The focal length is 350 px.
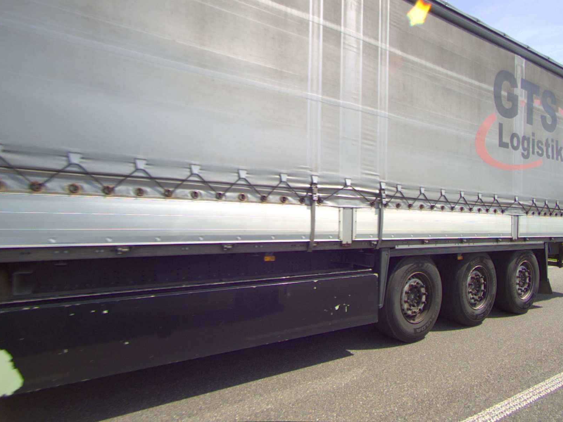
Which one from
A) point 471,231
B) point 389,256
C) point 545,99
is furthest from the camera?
point 545,99

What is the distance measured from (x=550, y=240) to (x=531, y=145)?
1753mm

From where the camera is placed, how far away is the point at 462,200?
4.60 meters

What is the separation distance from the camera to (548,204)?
5905 millimetres

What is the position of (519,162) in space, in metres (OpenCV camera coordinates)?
(3.63, -0.71, 5.30)

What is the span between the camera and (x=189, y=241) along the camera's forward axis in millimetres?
2806

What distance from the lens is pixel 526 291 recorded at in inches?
232

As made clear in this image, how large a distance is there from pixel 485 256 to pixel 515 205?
2.94 feet

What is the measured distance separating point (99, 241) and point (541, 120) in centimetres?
683

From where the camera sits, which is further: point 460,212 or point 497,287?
point 497,287

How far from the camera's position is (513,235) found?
5.28m

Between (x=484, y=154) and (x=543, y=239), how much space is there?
7.68 ft

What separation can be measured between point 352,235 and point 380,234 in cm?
44

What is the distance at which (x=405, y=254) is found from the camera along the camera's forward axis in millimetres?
4664

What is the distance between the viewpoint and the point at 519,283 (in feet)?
18.0

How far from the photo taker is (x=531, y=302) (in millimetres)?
6076

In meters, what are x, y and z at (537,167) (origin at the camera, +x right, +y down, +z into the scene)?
(4.19, -0.69, 5.70)

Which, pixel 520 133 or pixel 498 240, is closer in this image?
pixel 498 240

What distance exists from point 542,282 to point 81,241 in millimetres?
7157

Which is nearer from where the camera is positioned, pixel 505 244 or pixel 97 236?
pixel 97 236

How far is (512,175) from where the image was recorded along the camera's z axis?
5245 millimetres

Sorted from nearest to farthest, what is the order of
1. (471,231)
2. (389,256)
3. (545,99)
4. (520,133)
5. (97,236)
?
(97,236) → (389,256) → (471,231) → (520,133) → (545,99)

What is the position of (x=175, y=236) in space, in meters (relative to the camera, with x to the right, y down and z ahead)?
(-0.80, 0.18, 2.60)
